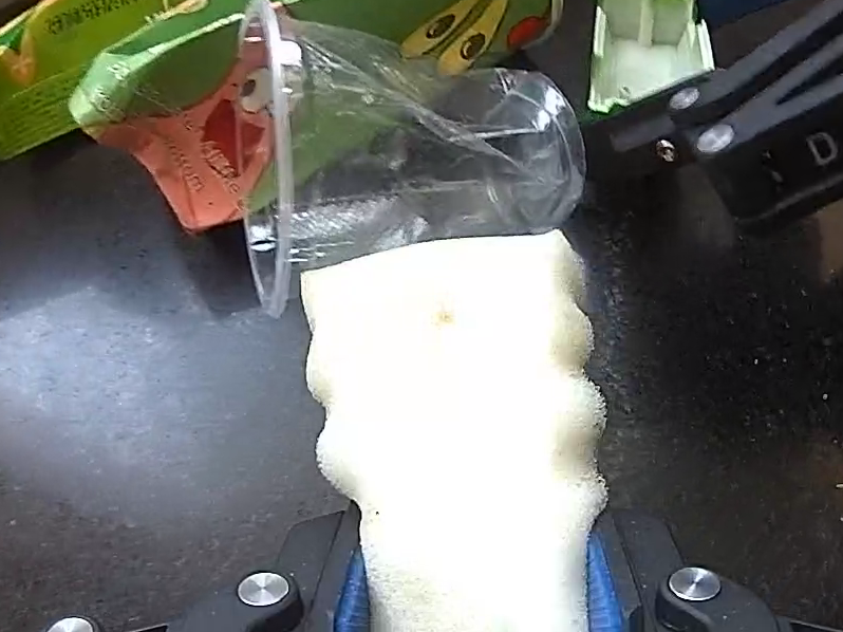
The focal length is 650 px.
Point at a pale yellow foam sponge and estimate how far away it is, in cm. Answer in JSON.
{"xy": [459, 412], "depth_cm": 9.9}
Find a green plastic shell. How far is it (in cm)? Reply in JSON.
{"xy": [649, 53], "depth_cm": 18.3}
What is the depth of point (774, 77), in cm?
11.5
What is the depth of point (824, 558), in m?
0.127
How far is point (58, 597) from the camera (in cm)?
12.7
